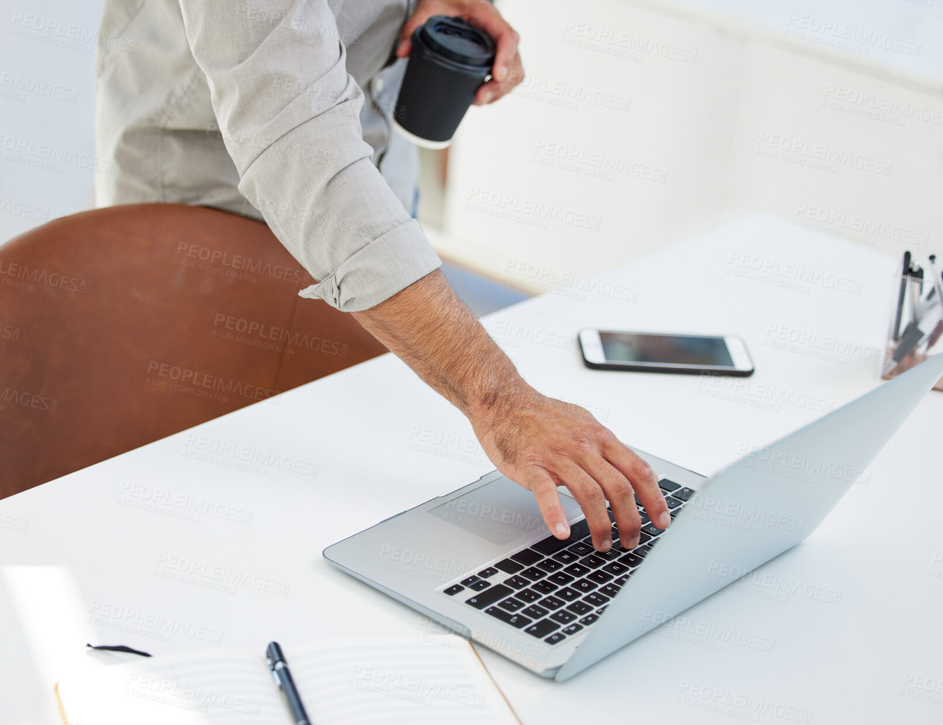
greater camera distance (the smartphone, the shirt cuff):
smartphone
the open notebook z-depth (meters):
0.816
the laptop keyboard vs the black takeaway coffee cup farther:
black takeaway coffee cup
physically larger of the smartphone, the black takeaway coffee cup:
smartphone
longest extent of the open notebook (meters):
0.254
